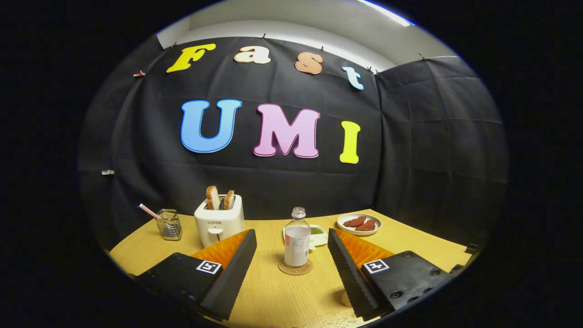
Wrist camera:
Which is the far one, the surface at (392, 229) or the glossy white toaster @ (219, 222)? The surface at (392, 229).
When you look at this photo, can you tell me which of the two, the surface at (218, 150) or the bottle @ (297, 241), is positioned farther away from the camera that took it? The surface at (218, 150).
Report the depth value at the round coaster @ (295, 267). Roughly 11.9 in.
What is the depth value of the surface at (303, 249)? Roughly 11.6 in.
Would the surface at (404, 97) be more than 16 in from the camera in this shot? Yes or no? Yes.
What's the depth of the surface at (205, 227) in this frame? Roughly 11.1 in.
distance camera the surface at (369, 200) Roughly 39.4 in.
